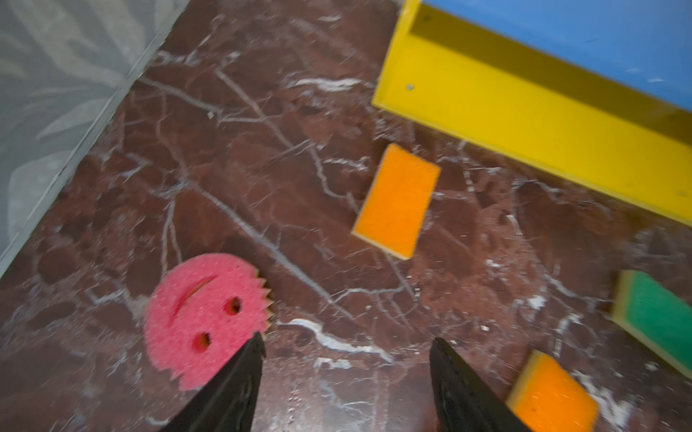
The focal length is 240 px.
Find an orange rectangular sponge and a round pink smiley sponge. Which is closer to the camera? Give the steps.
Orange rectangular sponge: at (397, 201), depth ≈ 27.9 cm
Round pink smiley sponge: at (207, 311), depth ≈ 20.8 cm
Comparison: 20.8 < 27.9
Closer: round pink smiley sponge
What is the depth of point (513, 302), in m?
0.289
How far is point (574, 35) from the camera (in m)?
0.206
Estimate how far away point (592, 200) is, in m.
0.345
